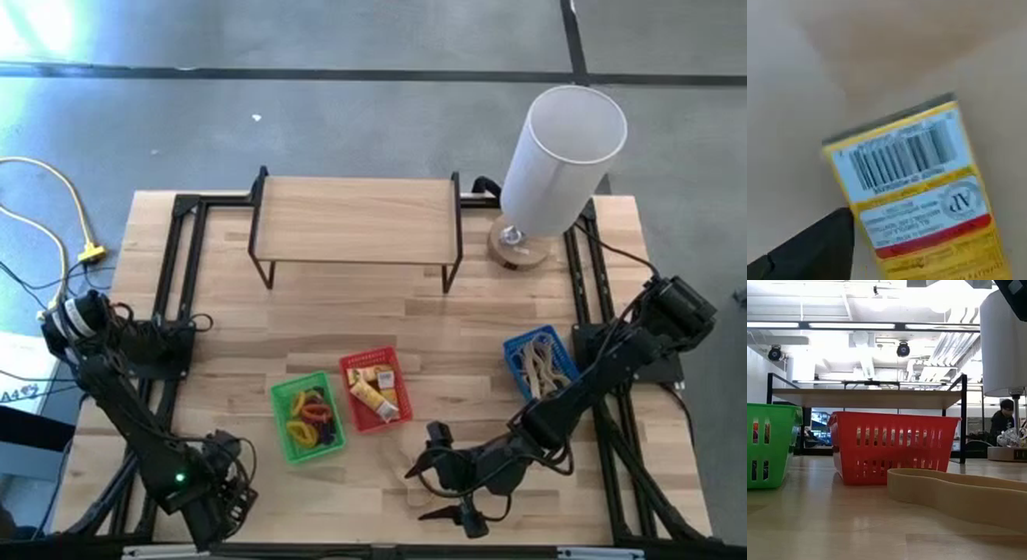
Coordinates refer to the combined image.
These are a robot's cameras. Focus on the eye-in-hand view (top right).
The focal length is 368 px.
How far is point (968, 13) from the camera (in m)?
0.09
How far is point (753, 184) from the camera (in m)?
0.11
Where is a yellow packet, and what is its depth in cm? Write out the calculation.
Pixel: (921, 217)
Edge pixels: (879, 264), (995, 226)
Apparent size = sqrt((995 - 879)^2 + (264 - 226)^2) = 122 px
True size ≈ 3.4 cm
Depth = focal length * true size / apparent size = 368 * 3.4 / 122 = 10.3 cm
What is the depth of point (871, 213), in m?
0.10
